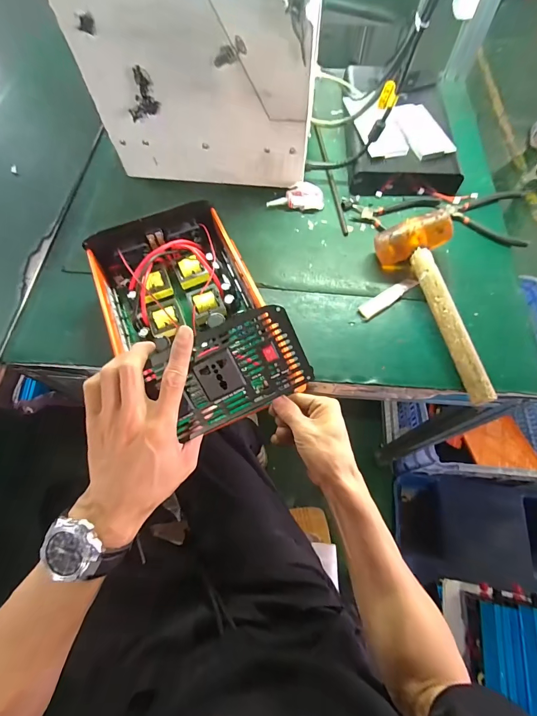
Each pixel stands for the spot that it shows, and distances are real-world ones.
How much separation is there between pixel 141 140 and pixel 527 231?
5.579 feet

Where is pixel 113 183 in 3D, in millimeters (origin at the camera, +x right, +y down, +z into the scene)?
(-280, -317, 608)

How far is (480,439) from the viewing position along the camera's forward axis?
1.112 meters

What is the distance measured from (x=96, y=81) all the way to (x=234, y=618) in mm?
745

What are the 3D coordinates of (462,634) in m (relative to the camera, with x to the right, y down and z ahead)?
(0.380, 0.542, 0.658)

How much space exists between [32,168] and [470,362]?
831mm

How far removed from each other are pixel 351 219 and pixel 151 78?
35.0 cm

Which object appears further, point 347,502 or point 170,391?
point 347,502

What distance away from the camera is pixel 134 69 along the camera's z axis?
1.456ft

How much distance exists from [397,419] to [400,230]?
693 mm

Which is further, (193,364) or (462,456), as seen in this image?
(462,456)

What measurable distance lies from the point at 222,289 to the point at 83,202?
351mm

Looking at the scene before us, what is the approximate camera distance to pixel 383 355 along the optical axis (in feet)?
1.520

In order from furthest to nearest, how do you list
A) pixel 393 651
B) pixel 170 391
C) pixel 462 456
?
pixel 462 456 → pixel 393 651 → pixel 170 391

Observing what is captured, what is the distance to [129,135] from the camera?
53.3 cm

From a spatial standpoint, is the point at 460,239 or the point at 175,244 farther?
the point at 460,239

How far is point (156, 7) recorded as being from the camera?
1.277 ft

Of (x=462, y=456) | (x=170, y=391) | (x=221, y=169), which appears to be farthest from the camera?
(x=462, y=456)

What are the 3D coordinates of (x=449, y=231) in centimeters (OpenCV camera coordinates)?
(25.7, -18.1, 47.7)

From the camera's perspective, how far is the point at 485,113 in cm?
198.4

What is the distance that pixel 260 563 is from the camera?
1.573 ft

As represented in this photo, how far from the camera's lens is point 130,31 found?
1.356ft

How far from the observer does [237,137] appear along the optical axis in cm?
52.1
